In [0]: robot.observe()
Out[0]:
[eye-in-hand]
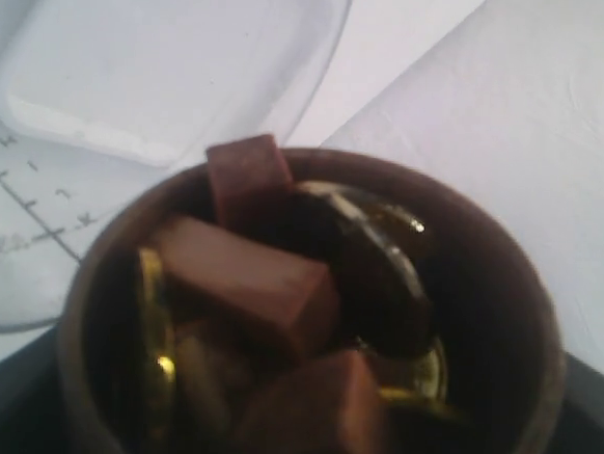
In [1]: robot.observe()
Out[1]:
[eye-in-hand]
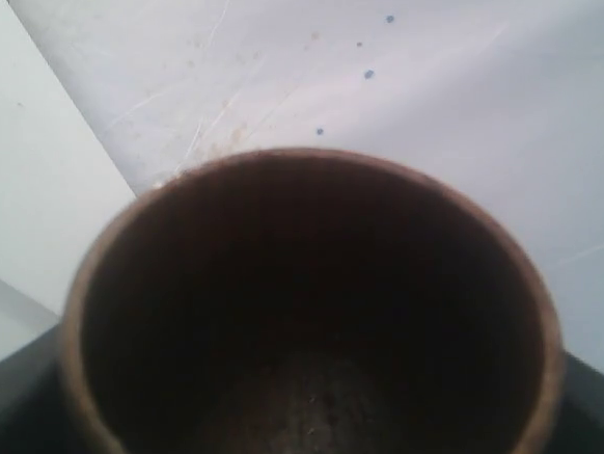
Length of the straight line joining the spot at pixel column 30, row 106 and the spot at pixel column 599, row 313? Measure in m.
0.699

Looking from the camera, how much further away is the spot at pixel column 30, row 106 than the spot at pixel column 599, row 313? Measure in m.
0.231

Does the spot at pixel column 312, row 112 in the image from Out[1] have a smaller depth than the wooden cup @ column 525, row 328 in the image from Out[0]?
No.

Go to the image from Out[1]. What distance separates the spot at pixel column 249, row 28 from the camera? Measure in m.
0.626

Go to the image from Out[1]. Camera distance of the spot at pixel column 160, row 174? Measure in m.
0.702

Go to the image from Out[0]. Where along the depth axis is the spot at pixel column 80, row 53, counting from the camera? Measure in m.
0.251

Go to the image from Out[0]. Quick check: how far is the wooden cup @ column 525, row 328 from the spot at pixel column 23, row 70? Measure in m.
0.234

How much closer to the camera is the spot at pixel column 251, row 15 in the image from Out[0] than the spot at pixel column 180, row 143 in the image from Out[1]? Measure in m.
0.334

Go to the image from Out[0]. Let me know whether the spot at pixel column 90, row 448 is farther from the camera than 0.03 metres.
Yes.

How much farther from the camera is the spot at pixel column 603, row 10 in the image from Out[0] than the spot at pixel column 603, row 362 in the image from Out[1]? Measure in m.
0.318

